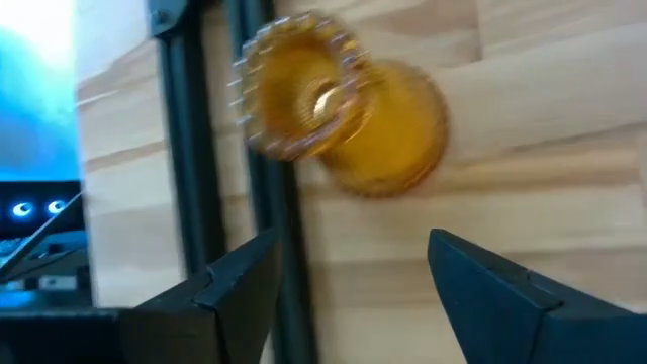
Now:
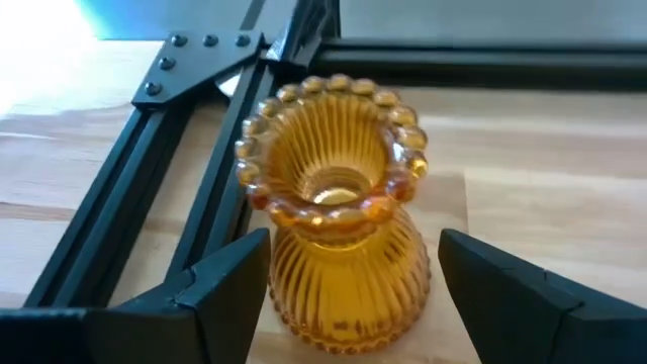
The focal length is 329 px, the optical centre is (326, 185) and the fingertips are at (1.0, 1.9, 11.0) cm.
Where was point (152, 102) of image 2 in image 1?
[166, 30]
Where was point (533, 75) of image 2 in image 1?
out of view
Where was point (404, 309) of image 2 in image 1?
[427, 149]
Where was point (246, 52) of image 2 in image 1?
out of view
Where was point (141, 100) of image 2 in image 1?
[156, 32]
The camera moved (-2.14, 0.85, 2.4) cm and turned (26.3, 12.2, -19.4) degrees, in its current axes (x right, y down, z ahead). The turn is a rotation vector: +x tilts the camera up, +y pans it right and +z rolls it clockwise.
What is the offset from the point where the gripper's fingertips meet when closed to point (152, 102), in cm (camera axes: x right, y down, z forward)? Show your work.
In image 1: (166, 30)
Lens distortion: small, but the shift is too small to rely on once the turn is undone
Depth ≈ 17.7 cm
Right of the camera = (x - centre x) · depth / focal length = (152 - 326) · 17.7 / 329 = -9.4 cm
Down from the camera = (y - centre y) · depth / focal length = (102 - 185) · 17.7 / 329 = -4.5 cm
Offset = (right, down, depth) - fingertips = (-9.4, -4.5, 17.7) - (1.0, 1.9, 11.0) = (-10.4, -6.4, 6.7) cm
Is that point where the fingertips would close? no
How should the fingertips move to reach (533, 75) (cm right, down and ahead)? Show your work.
In image 1: out of view, so can't triangulate
Depth ≈ 17.8 cm
Right of the camera ≈ 11.4 cm
Down from the camera ≈ -6.0 cm
Offset = (right, down, depth) - fingertips = (11.4, -6.0, 17.8) - (1.0, 1.9, 11.0) = (10.4, -7.9, 6.8) cm
Is that point where the fingertips would close? no
